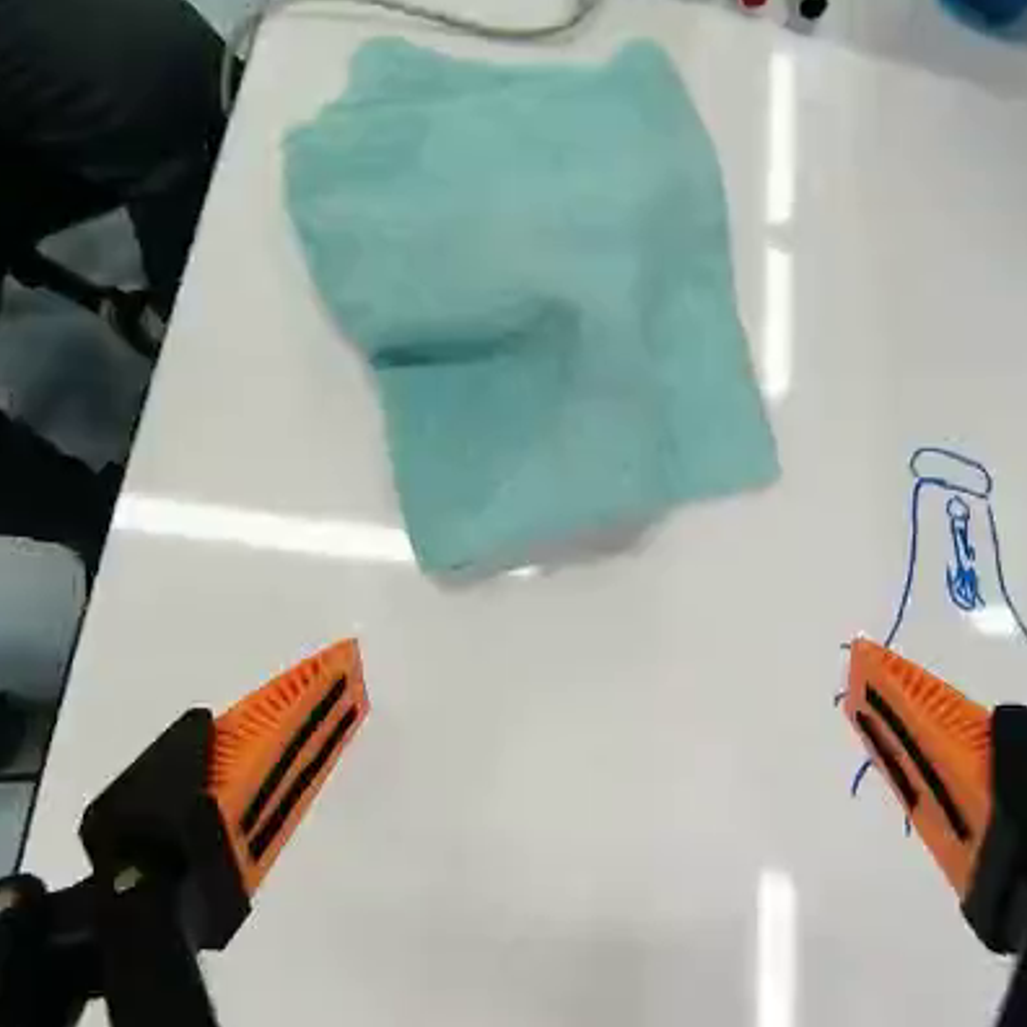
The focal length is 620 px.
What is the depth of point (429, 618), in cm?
24.0
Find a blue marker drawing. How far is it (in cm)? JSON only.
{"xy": [966, 558], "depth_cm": 28.9}
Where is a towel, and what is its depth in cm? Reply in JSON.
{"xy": [535, 299], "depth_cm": 24.1}
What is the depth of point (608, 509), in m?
0.235
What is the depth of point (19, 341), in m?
0.979
